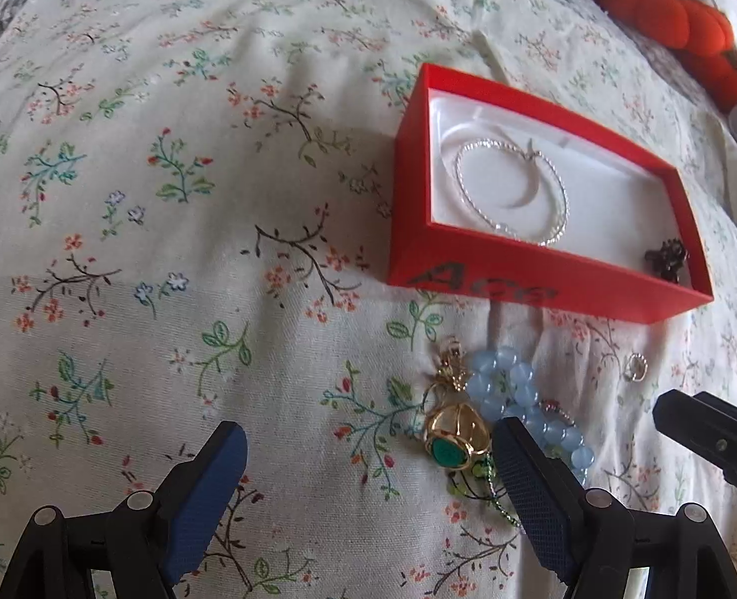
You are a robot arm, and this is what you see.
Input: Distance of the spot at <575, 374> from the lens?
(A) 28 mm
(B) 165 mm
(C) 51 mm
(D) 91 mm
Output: B
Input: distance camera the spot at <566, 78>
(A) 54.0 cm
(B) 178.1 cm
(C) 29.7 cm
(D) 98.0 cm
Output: C
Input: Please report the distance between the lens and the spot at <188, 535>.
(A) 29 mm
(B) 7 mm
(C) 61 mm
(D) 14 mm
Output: C
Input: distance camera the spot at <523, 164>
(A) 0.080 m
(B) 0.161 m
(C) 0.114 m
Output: B
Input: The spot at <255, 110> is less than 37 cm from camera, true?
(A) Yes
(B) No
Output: A
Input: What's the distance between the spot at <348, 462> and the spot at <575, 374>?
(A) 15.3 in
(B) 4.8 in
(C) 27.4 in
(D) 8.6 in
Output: B
